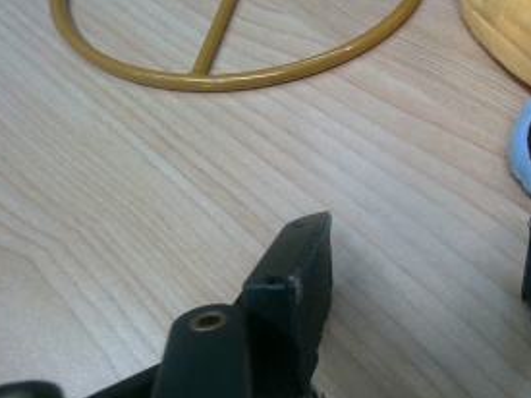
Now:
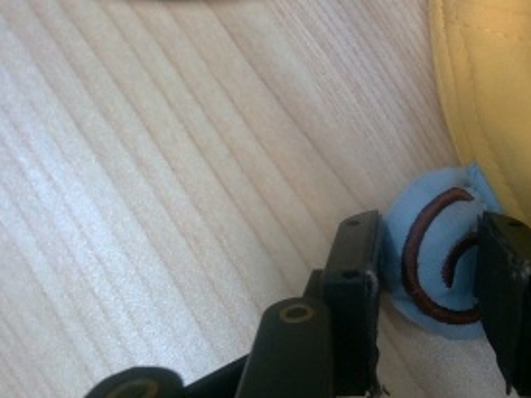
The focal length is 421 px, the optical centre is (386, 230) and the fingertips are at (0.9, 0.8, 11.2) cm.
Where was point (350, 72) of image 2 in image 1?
[442, 78]
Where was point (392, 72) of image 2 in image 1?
[471, 68]
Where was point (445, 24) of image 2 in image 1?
[484, 18]
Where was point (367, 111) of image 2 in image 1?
[466, 94]
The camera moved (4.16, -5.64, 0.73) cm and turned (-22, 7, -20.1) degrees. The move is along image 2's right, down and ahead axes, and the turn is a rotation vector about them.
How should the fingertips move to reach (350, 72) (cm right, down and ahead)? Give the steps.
In image 1: (442, 78)
Lens distortion: small
With the camera's turn undone = (442, 78) rotated by (22, -7, 20.1) degrees = (490, -108)
Disparity in y = -108 - 72 = -180 px
Pixels from centre = -108 - 230 = -338 px
Depth = (focal length * move down - pixels from centre * move ahead) / disparity = (421 * (-5.64) - (-338) * 0.73) / (-180) = (-2374.44 - (-246.74)) / (-180) = -2127.7 / (-180) = 11.8 cm
Right of the camera = (x - centre x) * depth / focal length = (350 - 386) * 11.8 / 421 = -1.0 cm
Down from the camera = (y - centre y) * depth / focal length = (72 - 230) * 11.8 / 421 = -4.4 cm
From the fingertips = (right, down, depth) - fingertips = (-1.0, -4.4, 11.8) - (0.9, 0.8, 11.2) = (-1.9, -5.2, 0.6) cm
Between the fingers? no
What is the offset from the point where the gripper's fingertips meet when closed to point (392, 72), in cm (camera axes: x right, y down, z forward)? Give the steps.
In image 1: (471, 68)
Lens distortion: small
With the camera's turn undone = (471, 68) rotated by (22, -7, 20.1) degrees = (526, -106)
Disparity in y = -106 - 72 = -178 px
Pixels from centre = -106 - 230 = -336 px
Depth = (focal length * move down - pixels from centre * move ahead) / disparity = (421 * (-5.64) - (-336) * 0.73) / (-178) = (-2374.44 - (-245.28)) / (-178) = -2129.16 / (-178) = 12.0 cm
Right of the camera = (x - centre x) * depth / focal length = (392 - 386) * 12.0 / 421 = 0.2 cm
Down from the camera = (y - centre y) * depth / focal length = (72 - 230) * 12.0 / 421 = -4.5 cm
From the fingertips = (right, down, depth) - fingertips = (0.2, -4.5, 12.0) - (0.9, 0.8, 11.2) = (-0.7, -5.3, 0.8) cm
Between the fingers? no
